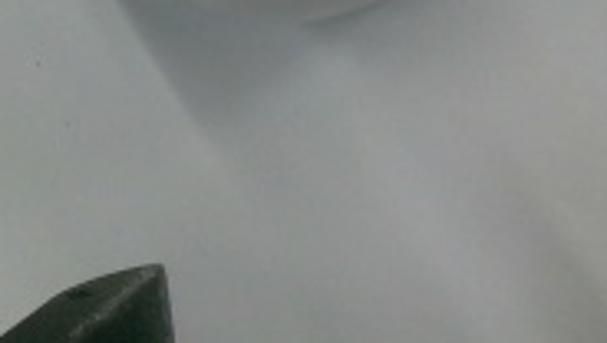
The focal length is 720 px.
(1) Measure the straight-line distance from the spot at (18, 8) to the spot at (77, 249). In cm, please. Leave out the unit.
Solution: 6.2
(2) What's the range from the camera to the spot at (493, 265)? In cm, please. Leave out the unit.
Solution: 16.2
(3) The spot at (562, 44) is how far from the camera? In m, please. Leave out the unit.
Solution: 0.167
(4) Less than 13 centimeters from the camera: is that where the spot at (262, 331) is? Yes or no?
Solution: No.
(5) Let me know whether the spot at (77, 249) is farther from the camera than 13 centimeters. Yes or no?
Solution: Yes.
